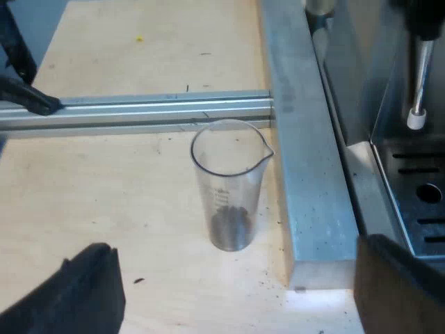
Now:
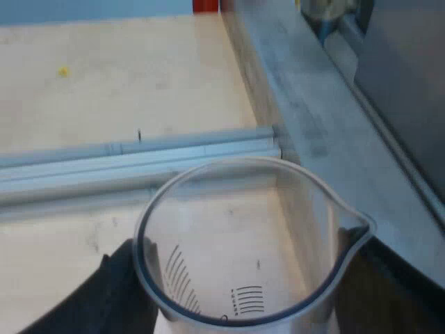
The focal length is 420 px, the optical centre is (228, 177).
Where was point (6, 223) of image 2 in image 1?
[109, 135]
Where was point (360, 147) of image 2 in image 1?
[312, 109]
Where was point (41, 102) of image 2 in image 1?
[125, 60]
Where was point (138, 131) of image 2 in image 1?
[187, 85]
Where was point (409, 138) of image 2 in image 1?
[340, 106]
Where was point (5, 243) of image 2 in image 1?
[109, 146]
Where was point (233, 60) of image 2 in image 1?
[256, 37]
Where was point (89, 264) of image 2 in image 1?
[156, 160]
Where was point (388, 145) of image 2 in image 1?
[330, 109]
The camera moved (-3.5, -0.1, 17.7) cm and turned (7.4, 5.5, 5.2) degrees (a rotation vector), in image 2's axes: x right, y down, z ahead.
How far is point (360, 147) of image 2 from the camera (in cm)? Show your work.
In image 1: (312, 109)
Lens distortion: small
With the camera's turn undone = (312, 109) rotated by (-7.4, -5.5, -5.2) degrees = (266, 159)
Disparity in x = 266 - 360 = -94 px
Pixels from centre = 266 - 228 = 38 px
Depth = (focal length * move right - pixels from centre * move ahead) / disparity = (420 * (-3.5) - 38 * 17.7) / (-94) = (-1470 - 672.6) / (-94) = -2142.6 / (-94) = 22.8 cm
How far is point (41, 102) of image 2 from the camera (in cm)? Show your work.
In image 1: (125, 60)
Lens distortion: small
With the camera's turn undone = (125, 60) rotated by (-7.4, -5.5, -5.2) degrees = (76, 126)
Disparity in x = 76 - 41 = 35 px
Pixels from centre = 76 - 228 = -152 px
Depth = (focal length * move right - pixels from centre * move ahead) / disparity = (420 * (-3.5) - (-152) * 17.7) / 35 = (-1470 - (-2690.4)) / 35 = 1220.4 / 35 = 34.9 cm
